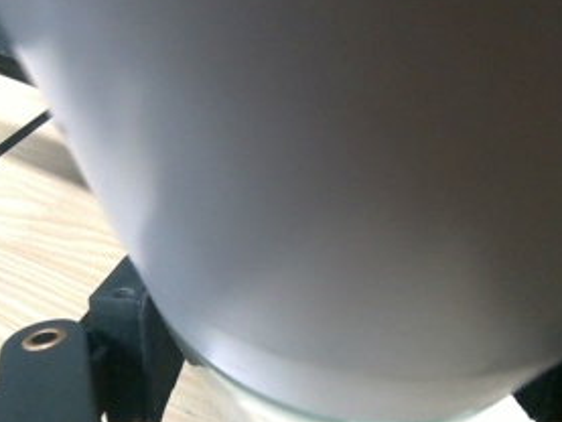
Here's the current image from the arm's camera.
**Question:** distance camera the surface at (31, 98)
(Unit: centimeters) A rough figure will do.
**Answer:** 54

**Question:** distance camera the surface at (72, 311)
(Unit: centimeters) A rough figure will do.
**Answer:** 35

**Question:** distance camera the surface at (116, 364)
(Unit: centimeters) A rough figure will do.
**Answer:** 8

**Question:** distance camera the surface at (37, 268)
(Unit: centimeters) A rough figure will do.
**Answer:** 38

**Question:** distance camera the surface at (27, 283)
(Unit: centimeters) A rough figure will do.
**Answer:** 37

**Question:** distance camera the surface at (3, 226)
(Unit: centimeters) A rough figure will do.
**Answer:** 41

